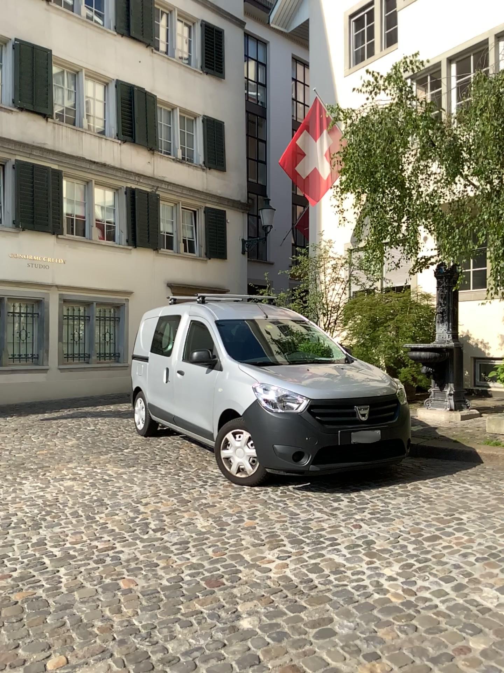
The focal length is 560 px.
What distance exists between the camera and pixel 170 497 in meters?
4.55

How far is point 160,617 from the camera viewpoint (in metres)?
2.69

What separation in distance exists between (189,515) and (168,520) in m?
0.18

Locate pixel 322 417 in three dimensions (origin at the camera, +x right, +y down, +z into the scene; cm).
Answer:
(61, 73, 489)

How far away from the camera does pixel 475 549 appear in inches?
131

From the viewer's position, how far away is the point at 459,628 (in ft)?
8.20

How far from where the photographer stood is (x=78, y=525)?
3.86 meters

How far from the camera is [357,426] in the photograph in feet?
16.3

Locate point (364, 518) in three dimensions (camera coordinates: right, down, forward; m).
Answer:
(0.79, 1.30, 3.95)

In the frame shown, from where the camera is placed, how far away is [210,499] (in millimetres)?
4480

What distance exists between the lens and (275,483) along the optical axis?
4910 mm

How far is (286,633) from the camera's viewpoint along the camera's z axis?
2508 mm

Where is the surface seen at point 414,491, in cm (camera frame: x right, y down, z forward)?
(131, 127, 452)

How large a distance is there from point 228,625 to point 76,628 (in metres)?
0.71

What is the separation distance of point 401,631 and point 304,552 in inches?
37.9
